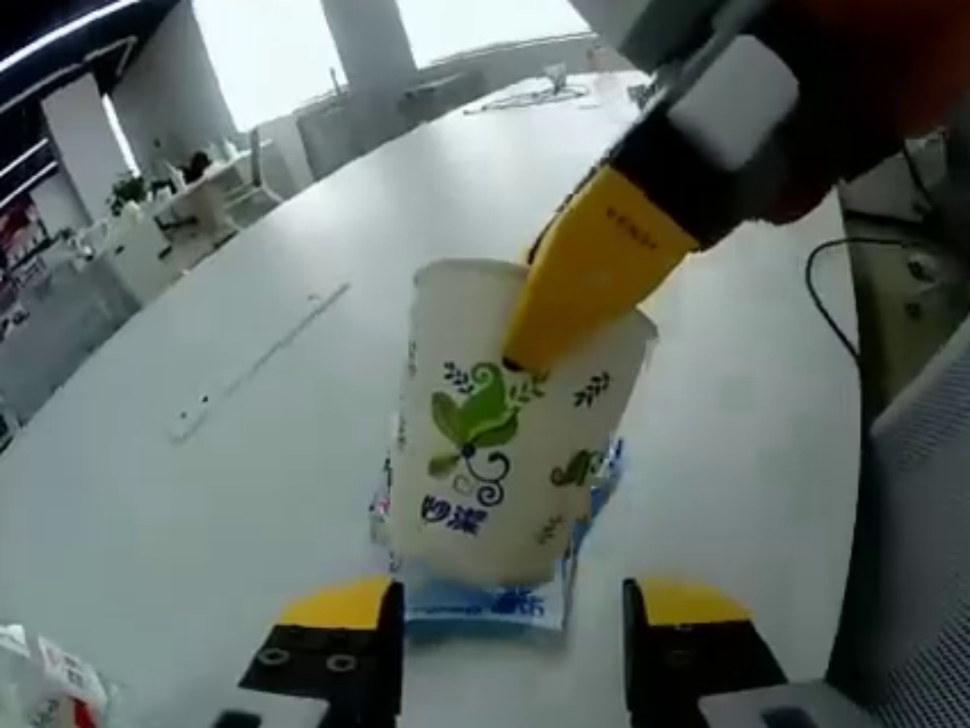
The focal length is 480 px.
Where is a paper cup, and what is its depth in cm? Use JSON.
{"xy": [496, 446], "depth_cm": 11.4}
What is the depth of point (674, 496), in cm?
26.9
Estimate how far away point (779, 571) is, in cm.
21.5
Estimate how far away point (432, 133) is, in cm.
127.8
